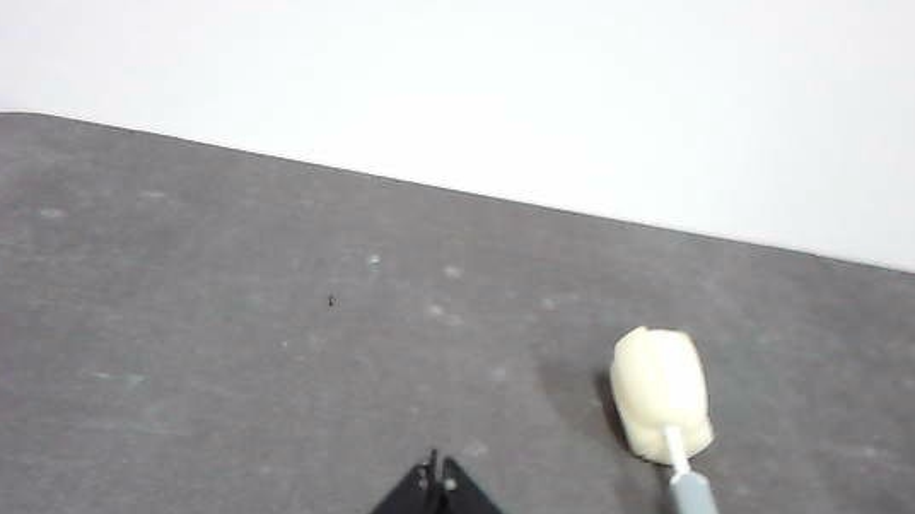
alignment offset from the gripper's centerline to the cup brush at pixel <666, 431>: Right: 13.3 centimeters and down: 14.1 centimeters.
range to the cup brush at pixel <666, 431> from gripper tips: 34.4 centimeters.
